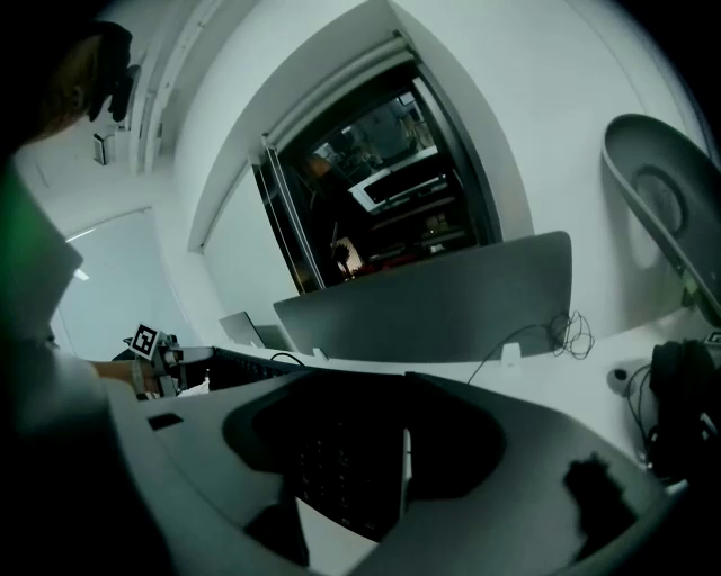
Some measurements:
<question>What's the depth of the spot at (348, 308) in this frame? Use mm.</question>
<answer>~418 mm</answer>
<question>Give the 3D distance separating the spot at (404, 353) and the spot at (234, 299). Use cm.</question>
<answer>~145.2 cm</answer>
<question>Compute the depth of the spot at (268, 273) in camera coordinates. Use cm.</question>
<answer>~87.5 cm</answer>
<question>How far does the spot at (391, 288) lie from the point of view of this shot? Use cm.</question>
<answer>~34.0 cm</answer>
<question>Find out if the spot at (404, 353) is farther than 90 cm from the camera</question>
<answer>No</answer>
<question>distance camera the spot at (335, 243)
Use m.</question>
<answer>~0.802 m</answer>
